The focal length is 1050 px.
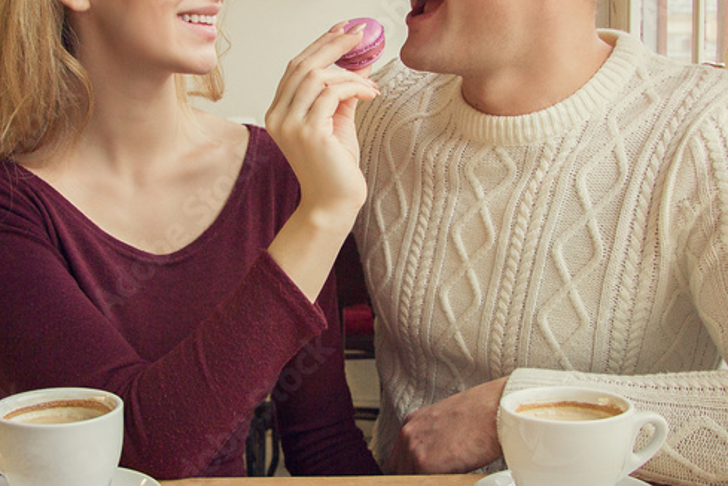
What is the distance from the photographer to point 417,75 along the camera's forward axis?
1.60m

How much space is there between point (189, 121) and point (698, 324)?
844 mm

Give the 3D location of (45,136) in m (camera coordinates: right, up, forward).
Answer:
(-0.47, 0.16, 1.52)

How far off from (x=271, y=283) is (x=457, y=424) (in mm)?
251

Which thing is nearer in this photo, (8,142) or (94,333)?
(94,333)

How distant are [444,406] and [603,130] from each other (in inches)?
16.1

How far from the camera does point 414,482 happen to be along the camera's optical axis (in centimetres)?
100

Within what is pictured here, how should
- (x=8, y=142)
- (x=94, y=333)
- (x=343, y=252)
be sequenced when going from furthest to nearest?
(x=343, y=252)
(x=8, y=142)
(x=94, y=333)

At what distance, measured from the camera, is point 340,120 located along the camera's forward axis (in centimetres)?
121

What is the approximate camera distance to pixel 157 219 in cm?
153

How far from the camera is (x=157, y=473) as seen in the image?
1.11m

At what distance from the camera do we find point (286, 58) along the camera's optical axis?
12.2 ft

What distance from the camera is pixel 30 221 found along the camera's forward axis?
1.37 metres

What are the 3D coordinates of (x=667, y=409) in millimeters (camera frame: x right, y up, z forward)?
(297, -162, 1042)

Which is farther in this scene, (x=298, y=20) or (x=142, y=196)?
(x=298, y=20)

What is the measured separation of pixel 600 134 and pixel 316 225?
41 centimetres

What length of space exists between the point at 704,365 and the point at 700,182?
10.7 inches

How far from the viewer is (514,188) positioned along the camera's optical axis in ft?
4.34

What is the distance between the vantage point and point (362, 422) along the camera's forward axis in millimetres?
3209

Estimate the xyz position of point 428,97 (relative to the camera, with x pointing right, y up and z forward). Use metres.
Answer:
(0.09, 0.21, 1.52)

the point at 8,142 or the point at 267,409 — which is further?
the point at 267,409

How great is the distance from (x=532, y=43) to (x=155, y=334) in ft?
2.08

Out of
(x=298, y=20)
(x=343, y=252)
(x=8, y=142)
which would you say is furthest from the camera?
(x=298, y=20)
